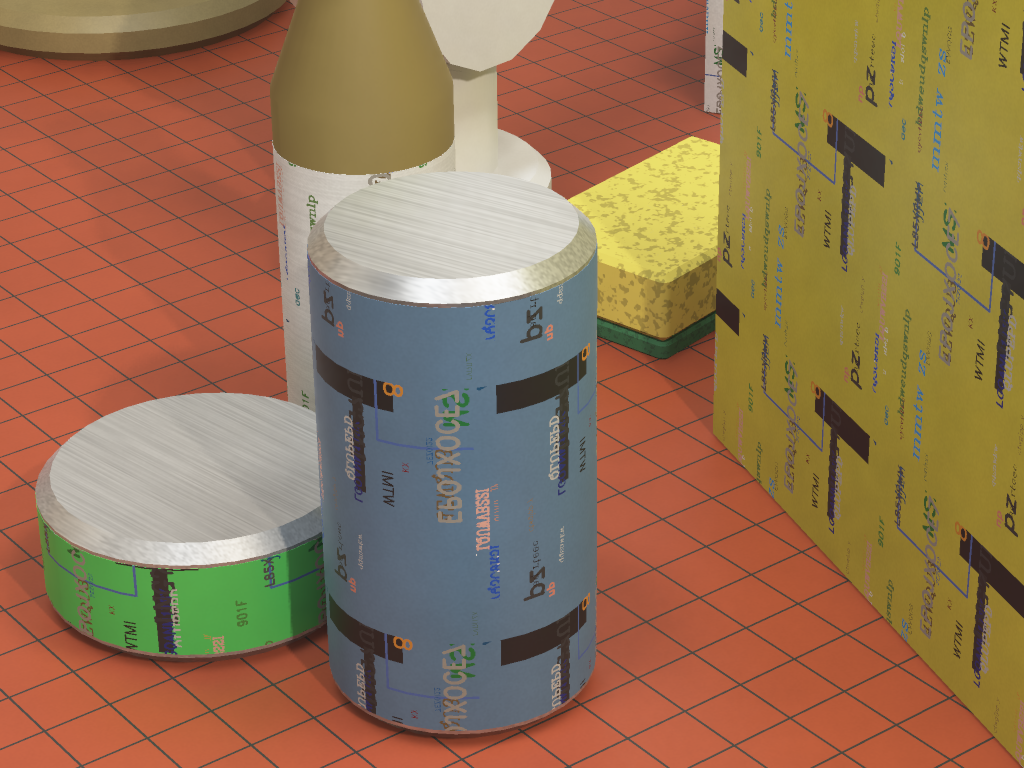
Can you tell how far the surface at (294, 233) is from the camera? Answer: 72.5 cm
From this vantage point, how far off is the can @ (187, 528)? Answer: 66.5 cm
How far does the surface at (221, 70) sit from the can @ (187, 528)? Answer: 39.6 cm
Next, the distance between the surface at (116, 177) and the surface at (717, 80). Answer: 21.8 cm
How far from the camera would you say the surface at (926, 42) is? Answer: 61.1 cm
Distance of the surface at (221, 70) from the lens? Answer: 102.8 cm
is the surface at (511, 57) further away than 39 cm from cam
True or false? Answer: true
